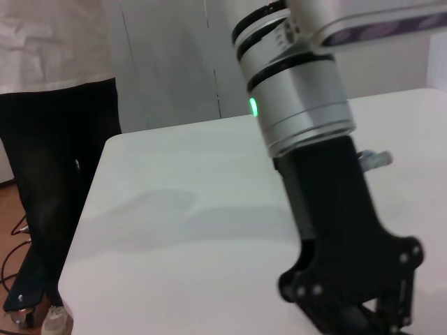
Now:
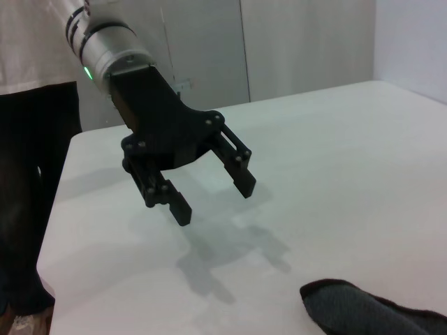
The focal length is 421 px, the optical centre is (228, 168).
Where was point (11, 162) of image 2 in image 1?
[50, 158]
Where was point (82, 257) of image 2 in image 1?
[105, 278]
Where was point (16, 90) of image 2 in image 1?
[56, 87]
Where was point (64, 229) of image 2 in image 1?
[90, 244]
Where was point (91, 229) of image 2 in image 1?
[117, 247]
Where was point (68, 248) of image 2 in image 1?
[92, 266]
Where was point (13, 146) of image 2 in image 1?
[52, 142]
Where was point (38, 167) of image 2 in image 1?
[76, 160]
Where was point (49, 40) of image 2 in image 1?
[89, 38]
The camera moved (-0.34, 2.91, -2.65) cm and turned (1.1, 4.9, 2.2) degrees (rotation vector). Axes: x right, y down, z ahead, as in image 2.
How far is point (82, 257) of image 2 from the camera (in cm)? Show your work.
In image 1: (105, 278)
Lens distortion: small
Corrected for the turn = (105, 278) rotated by (-1.1, -4.9, -2.2) degrees = (69, 296)
Shift in y = 296 - 257 = 39 px
Pixels from centre = 296 - 168 = 128 px
Depth = (focal length × move down - pixels from centre × move ahead) / shift = (421 × 2.91 - 128 × (-2.65)) / 39 = (1225.11 - (-339.2)) / 39 = 1564.31 / 39 = 40.1 cm
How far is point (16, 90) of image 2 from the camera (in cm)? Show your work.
In image 1: (56, 87)
Lens distortion: small
Corrected for the turn = (56, 87) rotated by (-1.1, -4.9, -2.2) degrees = (10, 100)
Shift in y = 100 - 90 = 10 px
Pixels from centre = 100 - 168 = -68 px
Depth = (focal length × move down - pixels from centre × move ahead) / shift = (421 × 2.91 - (-68) × (-2.65)) / 10 = (1225.11 - 180.2) / 10 = 1044.91 / 10 = 104.5 cm
